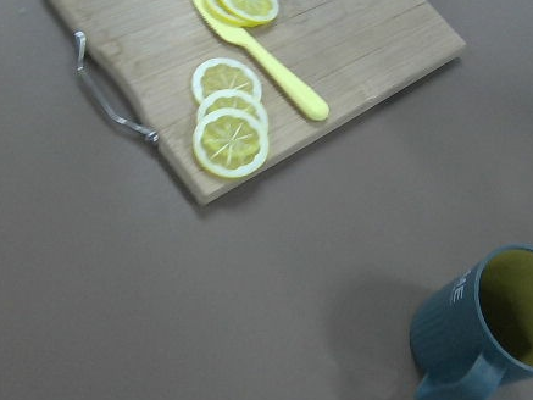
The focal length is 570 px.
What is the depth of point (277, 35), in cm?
50.4
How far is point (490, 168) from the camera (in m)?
0.53
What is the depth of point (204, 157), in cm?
41.9
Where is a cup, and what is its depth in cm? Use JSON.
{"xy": [510, 321], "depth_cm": 41.7}
